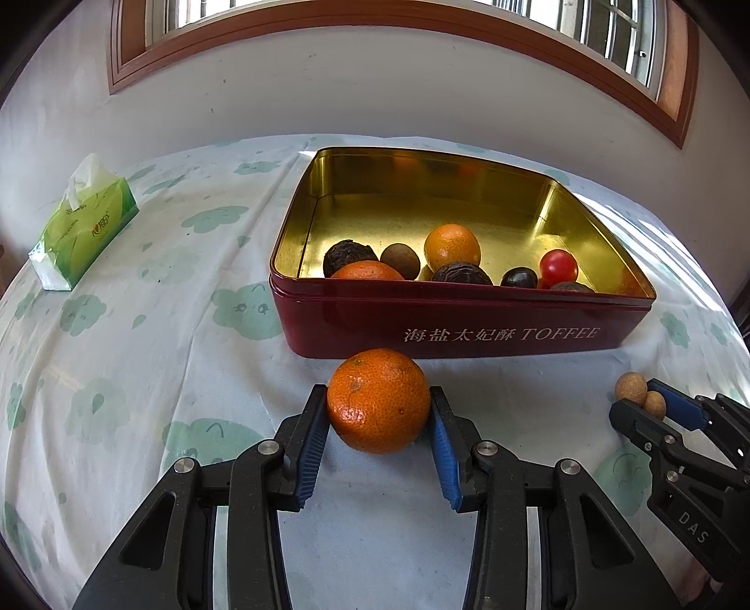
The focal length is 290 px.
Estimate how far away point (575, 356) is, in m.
0.15
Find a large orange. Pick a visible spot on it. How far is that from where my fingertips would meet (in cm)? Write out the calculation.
Where the fingertips would meet: at (376, 392), depth ≈ 13.1 cm
Large orange: at (378, 392), depth ≈ 9.7 cm
Forward = object depth - fingertip depth = 9.7 - 13.1 = -3.4 cm
Right of the fingertips ≈ 0.1 cm
Down from the fingertips ≈ -0.9 cm
Straight-line distance = √(forward² + right² + down²) = √((-3.4)² + 0.1² + (-0.9)²) = 3.5 cm
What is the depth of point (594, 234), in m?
0.19
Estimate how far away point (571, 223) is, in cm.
21.7
